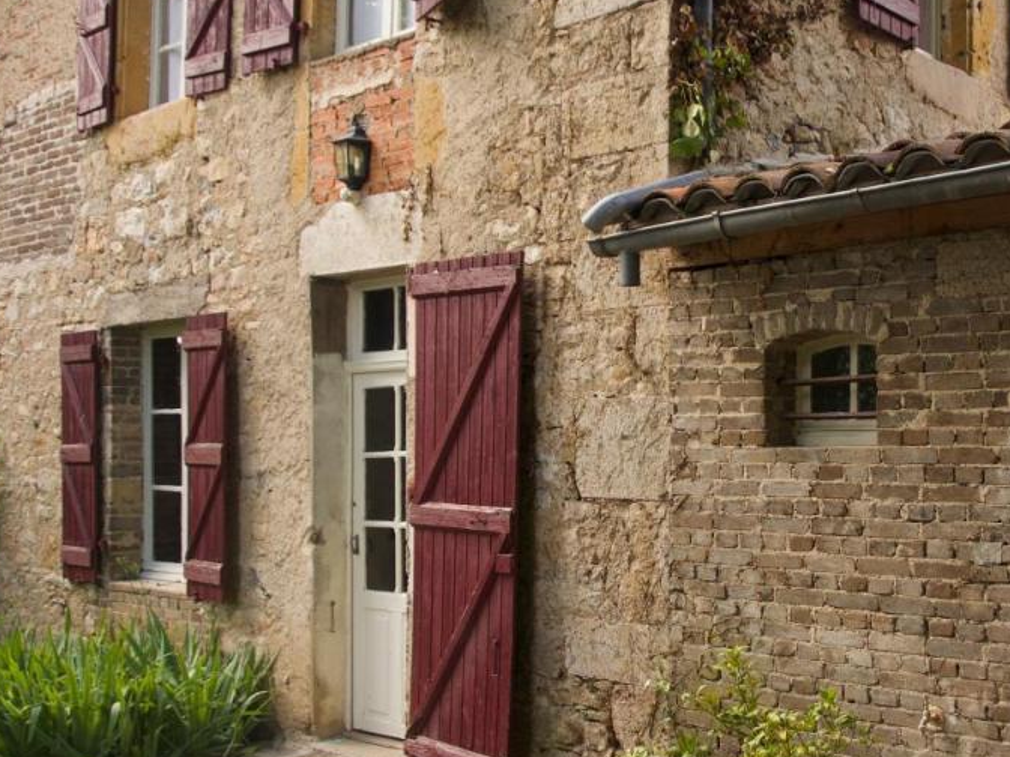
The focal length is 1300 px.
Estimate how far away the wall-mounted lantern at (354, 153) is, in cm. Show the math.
Opposite edges: (352, 116), (360, 191)
Real size: about 37.8 cm
Size in pixels = sqrt((360 - 352)^2 + (191 - 116)^2) = 75 px
Distance from the camera = focal length * real size / size in pixels = 1300 * 37.8 / 75 = 655.2 cm
